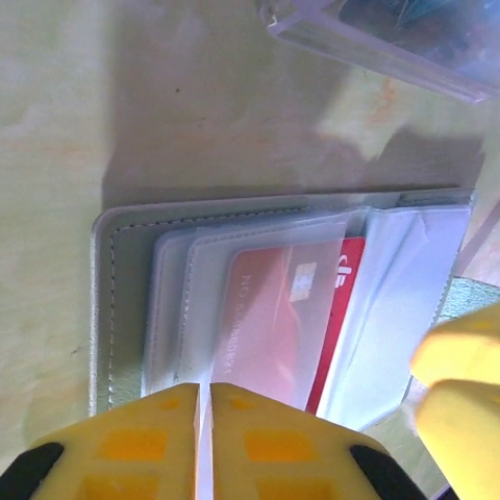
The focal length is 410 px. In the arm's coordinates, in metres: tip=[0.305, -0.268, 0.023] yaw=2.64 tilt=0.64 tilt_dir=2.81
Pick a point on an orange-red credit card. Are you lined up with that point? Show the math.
Orange-red credit card: pixel (353, 245)
Where the gripper would land if lowered vertically: (194, 368)
Offset right in the picture ≈ 0.058 m
Offset up in the picture ≈ 0.018 m
Picture right, in the arm's axes = (cos(yaw), sin(yaw)) = (cos(2.64), sin(2.64)) = (-0.877, 0.481)
Picture up, in the arm's axes = (-sin(yaw), cos(yaw)) = (-0.481, -0.877)
Move = offset right × picture right + offset up × picture up = 0.058 × (-0.877, 0.481) + 0.018 × (-0.481, -0.877) = (-0.060, 0.012) m
Goal = tip + move = (0.305, -0.268) + (-0.060, 0.012) = (0.245, -0.256) m
Distance to move = √((-0.060)² + 0.012²) = 0.061 m
Lined up (within 0.02 m)? 0.061 ≥ 0.02, so no
